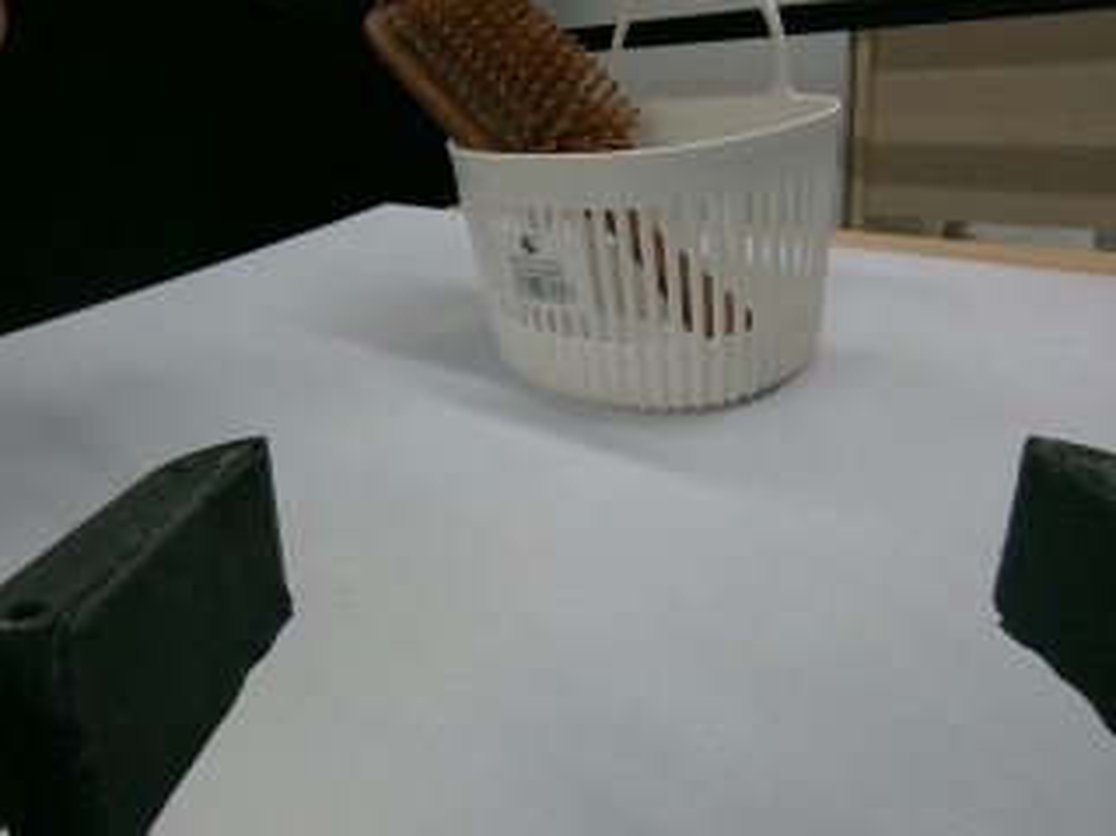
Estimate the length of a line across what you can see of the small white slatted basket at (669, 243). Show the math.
Real size ≈ 14.9 cm
Opposite edges: (491, 325), (835, 159)
Size in the image = √((835 − 491)² + (325 − 159)²) = 382 px
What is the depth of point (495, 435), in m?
0.302
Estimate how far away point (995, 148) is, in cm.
127.1
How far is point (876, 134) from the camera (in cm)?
138.2
